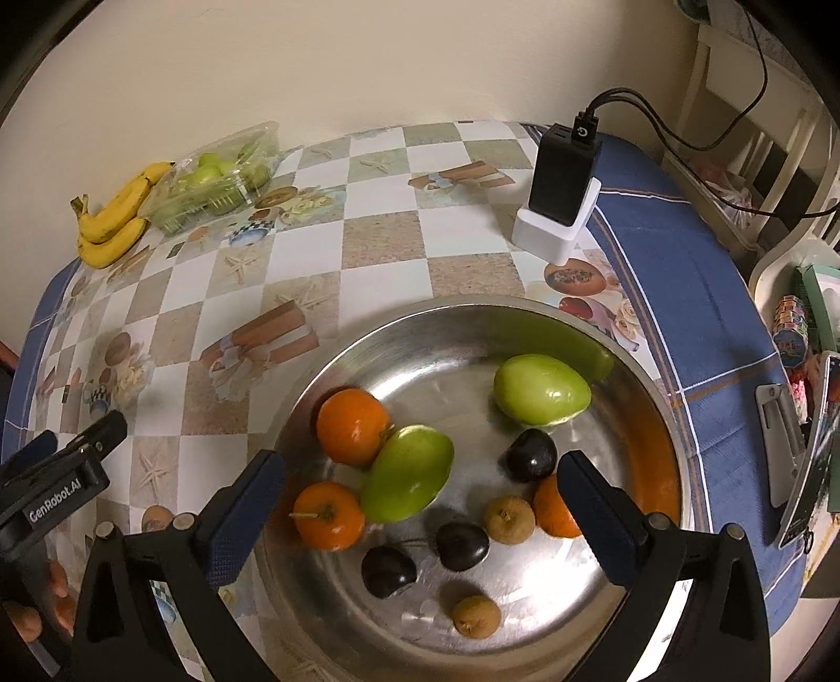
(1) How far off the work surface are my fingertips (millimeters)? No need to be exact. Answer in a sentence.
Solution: I'd estimate 48 millimeters.
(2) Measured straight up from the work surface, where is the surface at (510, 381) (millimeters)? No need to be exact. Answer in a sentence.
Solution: It's 29 millimeters up.
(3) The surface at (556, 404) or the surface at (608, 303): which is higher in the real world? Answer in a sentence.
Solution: The surface at (556, 404) is higher.
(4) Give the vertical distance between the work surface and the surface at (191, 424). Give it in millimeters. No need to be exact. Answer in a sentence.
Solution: Its height is 0 millimeters.
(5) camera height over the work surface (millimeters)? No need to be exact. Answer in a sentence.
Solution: It's 181 millimeters up.
